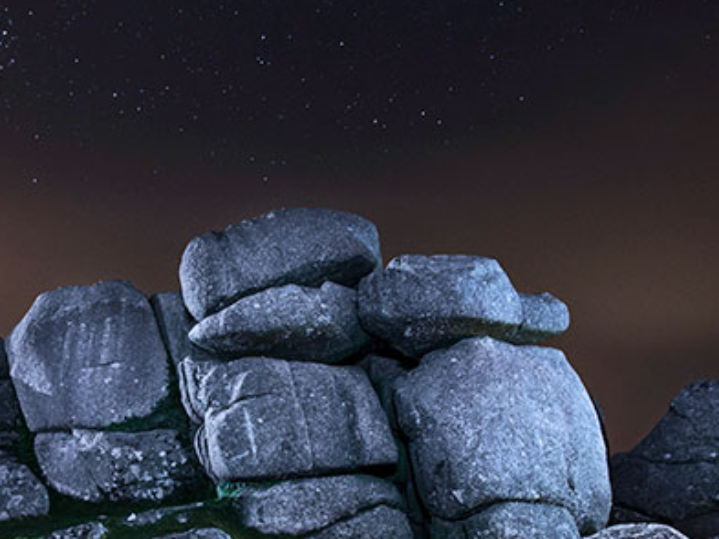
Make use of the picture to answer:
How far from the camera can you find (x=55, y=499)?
2599cm

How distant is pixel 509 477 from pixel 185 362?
1246 cm

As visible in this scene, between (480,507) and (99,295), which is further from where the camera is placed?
(99,295)

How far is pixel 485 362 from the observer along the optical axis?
26.0 metres

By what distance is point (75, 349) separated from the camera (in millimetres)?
29316

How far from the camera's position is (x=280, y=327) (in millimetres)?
26189

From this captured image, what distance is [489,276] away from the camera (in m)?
27.4

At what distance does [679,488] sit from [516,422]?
35.8 ft

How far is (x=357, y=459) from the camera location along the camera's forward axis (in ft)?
81.7

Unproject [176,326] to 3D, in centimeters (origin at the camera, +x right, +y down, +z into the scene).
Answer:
(-771, 242, 3007)

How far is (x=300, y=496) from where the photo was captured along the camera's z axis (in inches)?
920

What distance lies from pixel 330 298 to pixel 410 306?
3.01 metres

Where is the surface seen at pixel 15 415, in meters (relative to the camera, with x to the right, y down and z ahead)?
(-14.72, 6.30, 29.87)

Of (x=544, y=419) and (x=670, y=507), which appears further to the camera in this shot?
(x=670, y=507)

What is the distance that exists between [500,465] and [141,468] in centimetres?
1294

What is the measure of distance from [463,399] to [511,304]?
4.42m

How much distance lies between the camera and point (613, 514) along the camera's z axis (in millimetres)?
31160

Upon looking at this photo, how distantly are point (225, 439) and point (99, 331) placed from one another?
8988mm

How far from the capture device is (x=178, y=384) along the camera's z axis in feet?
94.0

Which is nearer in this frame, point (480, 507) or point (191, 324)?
point (480, 507)

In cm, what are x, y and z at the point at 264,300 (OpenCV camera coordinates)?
(-351, 117, 2647)
